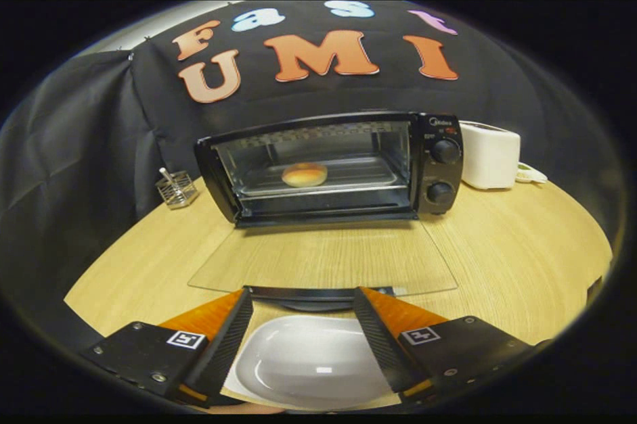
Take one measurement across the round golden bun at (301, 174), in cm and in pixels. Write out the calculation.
Actual size: about 7.3 cm
Endpoints: (281, 176), (327, 173)
Apparent size = sqrt((327 - 281)^2 + (176 - 173)^2) = 46 px
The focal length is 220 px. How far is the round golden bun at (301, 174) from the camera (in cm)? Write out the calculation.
Distance from the camera = focal length * actual size / apparent size = 220 * 7.3 / 46 = 34.9 cm
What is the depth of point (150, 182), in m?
1.006
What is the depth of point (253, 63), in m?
0.628
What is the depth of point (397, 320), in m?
0.094
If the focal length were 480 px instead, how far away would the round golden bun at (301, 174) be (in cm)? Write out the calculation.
Distance from the camera = focal length * actual size / apparent size = 480 * 7.3 / 46 = 76.2 cm
